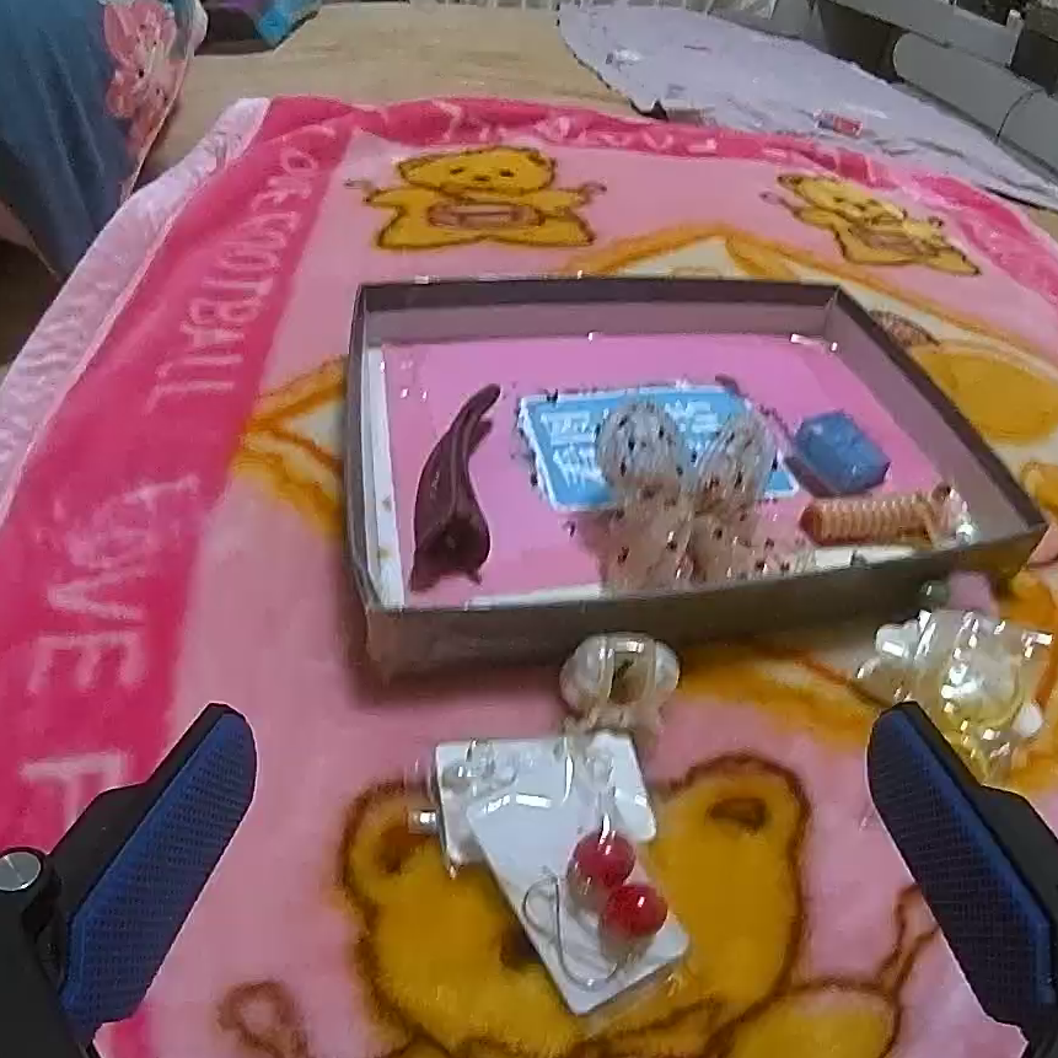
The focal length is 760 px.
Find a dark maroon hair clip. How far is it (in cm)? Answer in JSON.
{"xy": [451, 494], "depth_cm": 28.5}
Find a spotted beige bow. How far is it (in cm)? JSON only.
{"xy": [682, 494], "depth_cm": 30.5}
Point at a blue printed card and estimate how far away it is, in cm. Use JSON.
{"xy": [572, 451], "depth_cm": 35.5}
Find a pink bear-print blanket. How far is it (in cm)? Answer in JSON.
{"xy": [92, 513], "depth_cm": 30.2}
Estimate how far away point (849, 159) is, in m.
0.767
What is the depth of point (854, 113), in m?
1.005
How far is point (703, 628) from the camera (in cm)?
27.4
